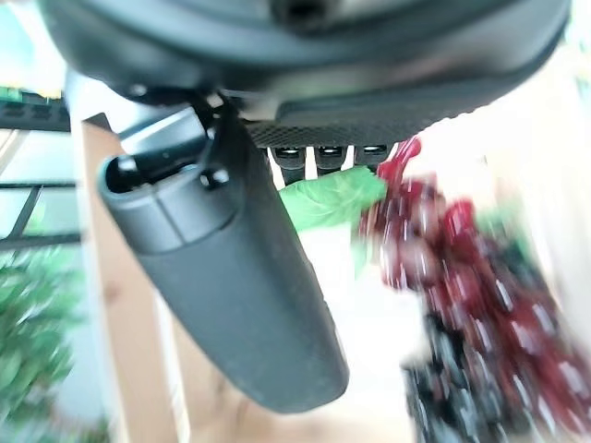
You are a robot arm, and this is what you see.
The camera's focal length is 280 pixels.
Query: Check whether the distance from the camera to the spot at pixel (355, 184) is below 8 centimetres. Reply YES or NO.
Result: NO
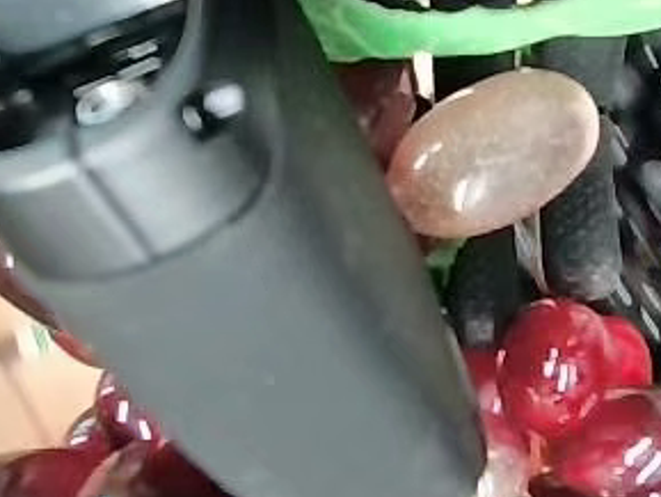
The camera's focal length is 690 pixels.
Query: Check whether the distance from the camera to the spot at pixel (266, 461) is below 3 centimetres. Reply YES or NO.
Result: NO
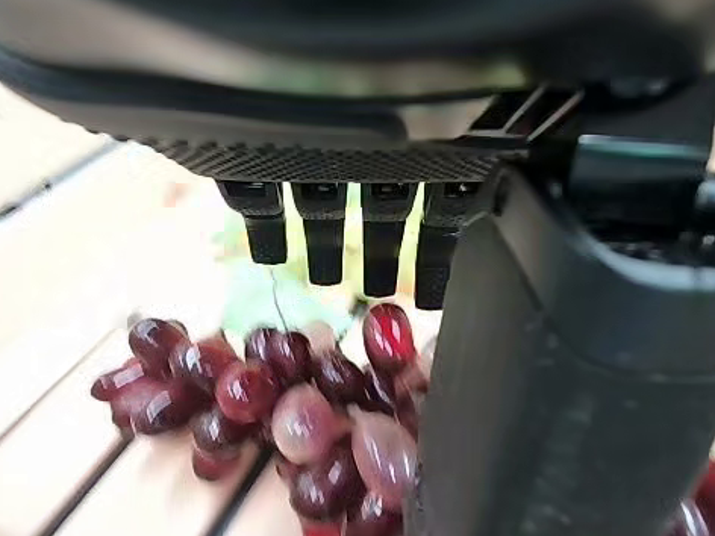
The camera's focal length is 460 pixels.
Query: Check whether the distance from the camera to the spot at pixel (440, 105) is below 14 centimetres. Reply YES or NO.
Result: YES
